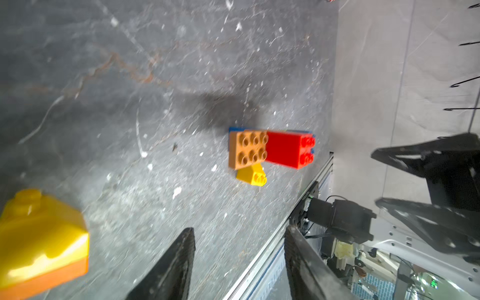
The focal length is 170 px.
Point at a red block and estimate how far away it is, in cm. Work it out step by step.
Pixel: (289, 147)
Edge pixels: (265, 147), (311, 152)
Size in the image = sqrt((311 - 265)^2 + (152 - 147)^2) = 46 px
True size: about 4.7 cm
Distance from the camera = focal length * true size / size in the image = 170 * 4.7 / 46 = 17.4 cm
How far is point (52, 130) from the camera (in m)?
0.102
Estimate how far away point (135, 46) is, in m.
0.129
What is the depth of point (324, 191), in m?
0.647
